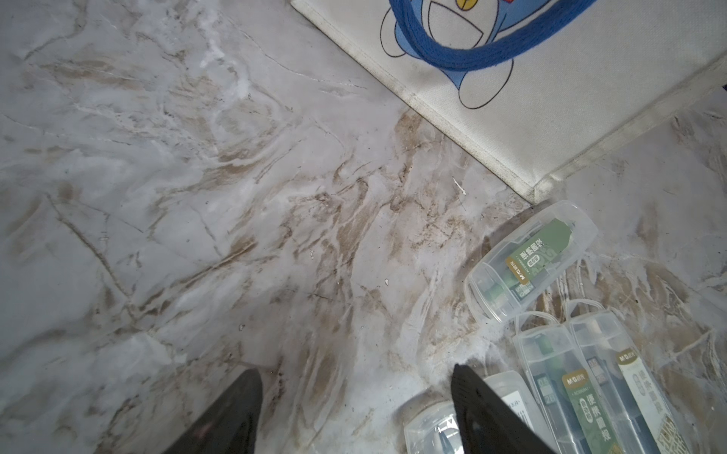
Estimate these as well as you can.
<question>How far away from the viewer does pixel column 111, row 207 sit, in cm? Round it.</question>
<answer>~18cm</answer>
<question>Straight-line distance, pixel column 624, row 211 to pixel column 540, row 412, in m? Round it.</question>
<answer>~0.21m</answer>
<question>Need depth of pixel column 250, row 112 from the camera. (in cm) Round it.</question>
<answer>~22cm</answer>
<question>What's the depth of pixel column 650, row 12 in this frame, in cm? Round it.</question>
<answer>~13cm</answer>
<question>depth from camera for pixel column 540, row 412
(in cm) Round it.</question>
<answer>~17cm</answer>
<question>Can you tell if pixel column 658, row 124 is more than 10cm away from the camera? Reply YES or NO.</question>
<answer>YES</answer>
